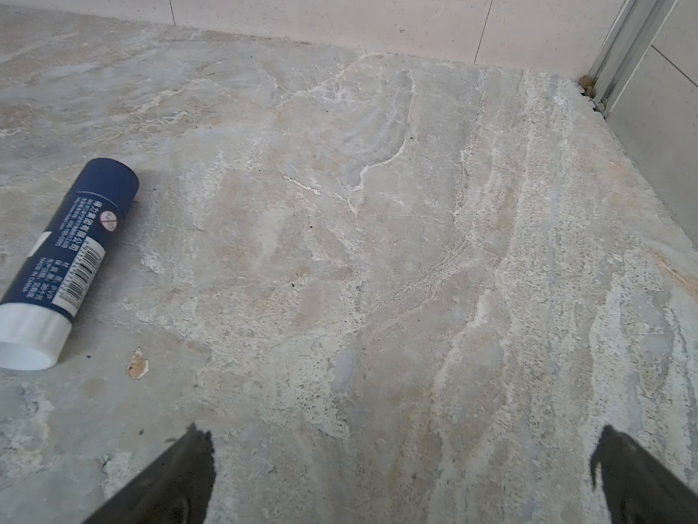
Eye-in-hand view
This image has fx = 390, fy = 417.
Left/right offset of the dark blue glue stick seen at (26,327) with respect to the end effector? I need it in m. Something like 0.141 m left.
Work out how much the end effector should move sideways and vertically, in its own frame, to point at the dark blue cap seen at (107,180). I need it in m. Move 0.148 m left and 0.021 m up.
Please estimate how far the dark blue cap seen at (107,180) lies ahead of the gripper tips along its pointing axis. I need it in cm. Roughly 12.9 cm.
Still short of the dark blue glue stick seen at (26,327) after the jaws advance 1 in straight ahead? yes
